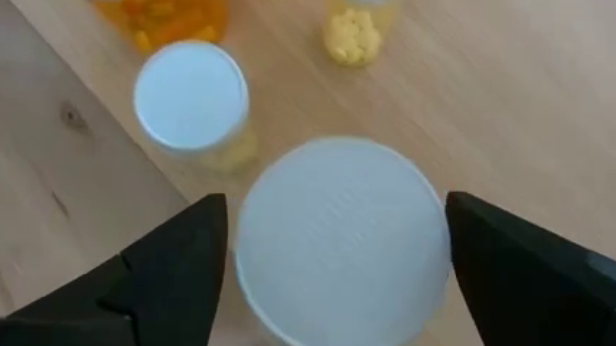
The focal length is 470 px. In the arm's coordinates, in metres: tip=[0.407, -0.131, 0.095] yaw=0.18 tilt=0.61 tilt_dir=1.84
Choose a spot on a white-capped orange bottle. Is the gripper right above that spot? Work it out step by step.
White-capped orange bottle: at (341, 247)
Going straight down, the gripper lands at: (349, 217)
Error right in the picture ≈ -0.002 m
Error up in the picture ≈ -0.007 m
Picture right, in the arm's axes = (cos(yaw), sin(yaw)) = (cos(0.18), sin(0.18)) = (0.984, 0.179)
Picture up, in the arm's axes = (-sin(yaw), cos(yaw)) = (-0.179, 0.984)
Move = error right * picture right + error up * picture up = -0.002 * (0.984, 0.179) + (-0.007) * (-0.179, 0.984) = (-0.001, -0.007) m
New position = tip + move = (0.407, -0.131) + (-0.001, -0.007) = (0.406, -0.138) m
Length of the move = sqrt((-0.001)^2 + (-0.007)^2) = 0.007 m
Lined up (within 0.02 m)? 0.007 < 0.02, so yes
